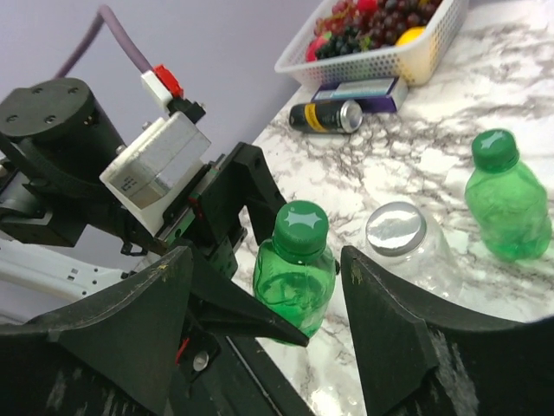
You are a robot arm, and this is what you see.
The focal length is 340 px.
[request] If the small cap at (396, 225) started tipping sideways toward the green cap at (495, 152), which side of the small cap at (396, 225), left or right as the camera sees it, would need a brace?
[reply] right
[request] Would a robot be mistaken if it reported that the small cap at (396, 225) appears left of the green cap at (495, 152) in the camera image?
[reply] no
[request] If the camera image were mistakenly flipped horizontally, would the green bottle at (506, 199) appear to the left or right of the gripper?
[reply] left
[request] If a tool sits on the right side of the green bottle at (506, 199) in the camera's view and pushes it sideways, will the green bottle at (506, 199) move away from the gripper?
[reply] no
